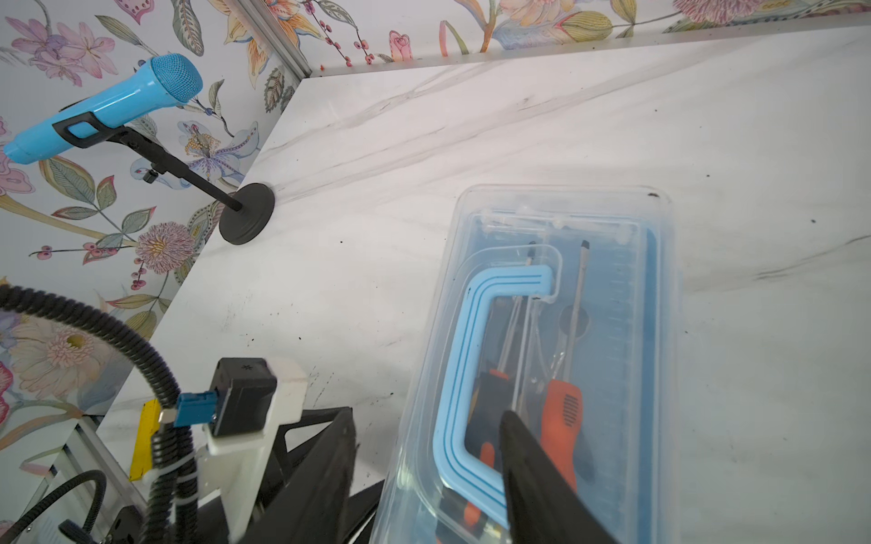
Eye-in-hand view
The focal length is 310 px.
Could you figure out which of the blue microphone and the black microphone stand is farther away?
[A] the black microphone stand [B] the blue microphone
A
